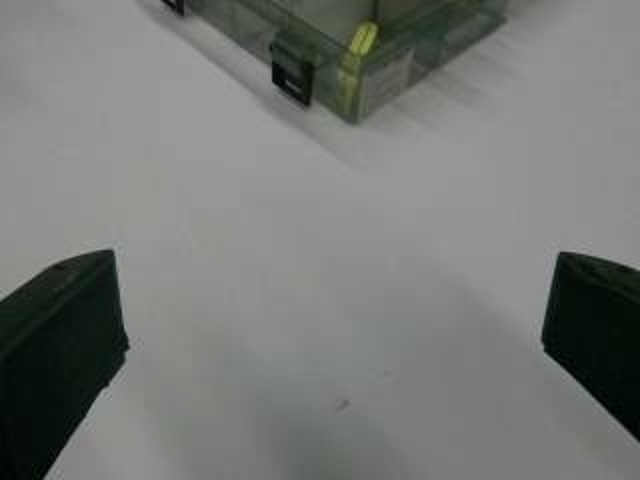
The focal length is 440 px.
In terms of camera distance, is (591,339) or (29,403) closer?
(29,403)

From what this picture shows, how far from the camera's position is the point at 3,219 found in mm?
187

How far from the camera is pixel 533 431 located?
0.145m

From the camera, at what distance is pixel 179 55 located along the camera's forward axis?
253 mm

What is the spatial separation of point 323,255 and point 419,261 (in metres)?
0.039

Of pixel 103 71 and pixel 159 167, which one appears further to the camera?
pixel 103 71

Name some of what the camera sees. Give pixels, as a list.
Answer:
- box [373,41]

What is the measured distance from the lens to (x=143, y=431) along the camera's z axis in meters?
0.142

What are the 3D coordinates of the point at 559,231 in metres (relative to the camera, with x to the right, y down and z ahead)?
(0.100, -0.004, 0.189)

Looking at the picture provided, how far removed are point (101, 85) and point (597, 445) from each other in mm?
278

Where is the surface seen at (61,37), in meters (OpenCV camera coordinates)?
(-0.163, -0.128, 0.263)

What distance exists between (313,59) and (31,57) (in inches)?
7.06

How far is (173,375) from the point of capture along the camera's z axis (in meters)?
0.152

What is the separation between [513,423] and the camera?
0.481 ft

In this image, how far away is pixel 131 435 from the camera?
14.1 centimetres

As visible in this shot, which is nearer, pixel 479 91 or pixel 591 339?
pixel 591 339

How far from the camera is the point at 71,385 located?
2.67 inches

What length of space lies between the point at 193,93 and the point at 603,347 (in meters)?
0.220
